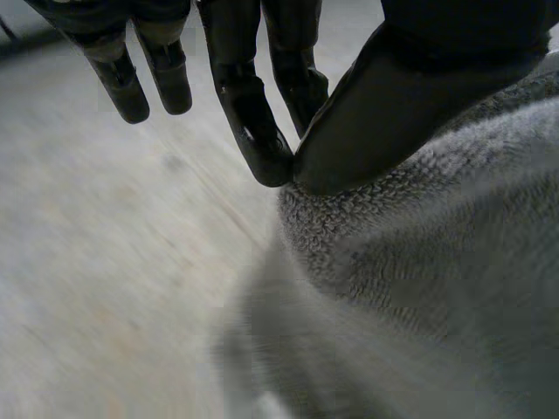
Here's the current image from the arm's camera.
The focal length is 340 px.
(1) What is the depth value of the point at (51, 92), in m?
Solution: 0.956 meters.
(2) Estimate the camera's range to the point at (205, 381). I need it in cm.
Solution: 54.0 centimeters.
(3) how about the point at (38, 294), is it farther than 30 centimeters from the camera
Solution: Yes.
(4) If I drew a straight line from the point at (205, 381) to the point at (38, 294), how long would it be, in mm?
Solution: 353 millimeters.
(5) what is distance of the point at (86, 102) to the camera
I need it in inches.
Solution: 36.6 inches.
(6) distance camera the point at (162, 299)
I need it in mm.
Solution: 616 millimeters.
